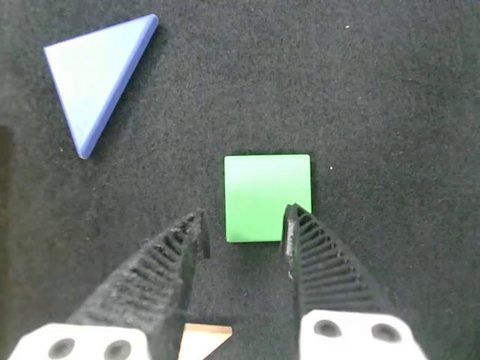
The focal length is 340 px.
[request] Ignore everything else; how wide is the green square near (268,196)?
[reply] Roughly 3.6 centimeters.
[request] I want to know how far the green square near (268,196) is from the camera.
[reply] Roughly 14.0 centimeters.
